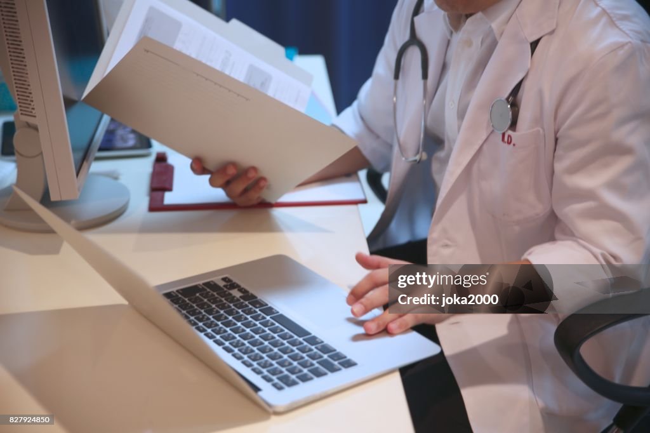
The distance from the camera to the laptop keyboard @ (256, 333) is 0.97 meters.
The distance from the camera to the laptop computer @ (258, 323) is 0.99 meters.
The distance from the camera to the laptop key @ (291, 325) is 0.99 meters.
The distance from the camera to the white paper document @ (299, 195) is 1.35 meters.
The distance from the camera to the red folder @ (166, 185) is 1.34 meters.
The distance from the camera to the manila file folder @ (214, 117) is 1.16 meters.
